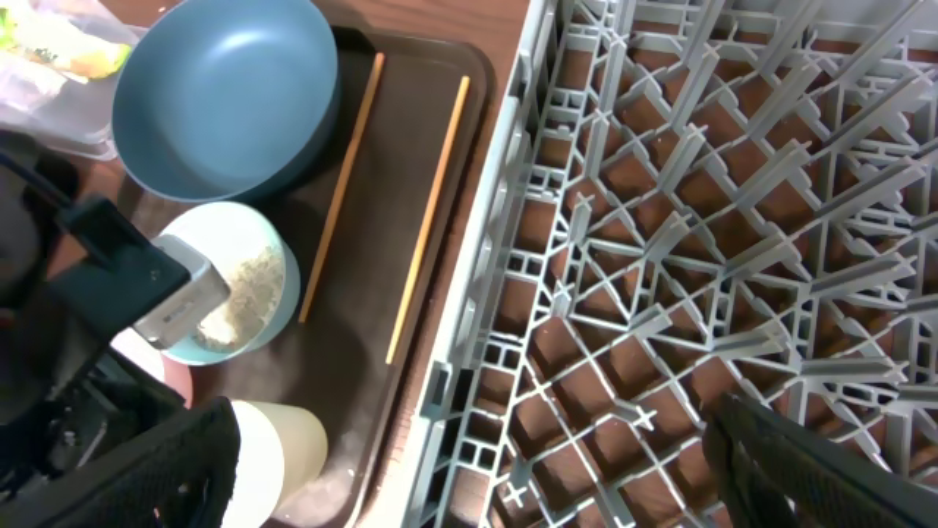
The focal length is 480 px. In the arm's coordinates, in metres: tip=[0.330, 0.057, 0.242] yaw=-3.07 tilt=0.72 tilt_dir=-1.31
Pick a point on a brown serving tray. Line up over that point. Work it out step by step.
Brown serving tray: at (380, 338)
Spot straight below the gripper: (524, 409)
Error right in the picture: about -0.107 m
Error up in the picture: about 0.050 m
Picture right, in the arm's axes = (cos(yaw), sin(yaw)) = (cos(-3.07), sin(-3.07)) = (-0.997, -0.072)
Picture up, in the arm's axes = (-sin(yaw), cos(yaw)) = (0.072, -0.997)
Move = error right * picture right + error up * picture up = -0.107 * (-0.997, -0.072) + 0.050 * (0.072, -0.997) = (0.110, -0.042) m
New position = tip + move = (0.330, 0.057) + (0.110, -0.042) = (0.440, 0.015) m
Length of the move = sqrt(0.110^2 + (-0.042)^2) = 0.118 m
Lined up to begin with (within 0.02 m)? 0.118 >= 0.02, so no
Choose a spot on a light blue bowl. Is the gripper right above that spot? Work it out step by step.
Light blue bowl: at (258, 294)
Spot straight below the gripper: (524, 409)
Error right in the picture: about -0.201 m
Error up in the picture: about 0.083 m
Picture right, in the arm's axes = (cos(yaw), sin(yaw)) = (cos(-3.07), sin(-3.07)) = (-0.997, -0.072)
Picture up, in the arm's axes = (-sin(yaw), cos(yaw)) = (0.072, -0.997)
Move = error right * picture right + error up * picture up = -0.201 * (-0.997, -0.072) + 0.083 * (0.072, -0.997) = (0.206, -0.068) m
New position = tip + move = (0.330, 0.057) + (0.206, -0.068) = (0.536, -0.011) m
Length of the move = sqrt(0.206^2 + (-0.068)^2) = 0.217 m
Lined up (within 0.02 m)? 0.217 >= 0.02, so no
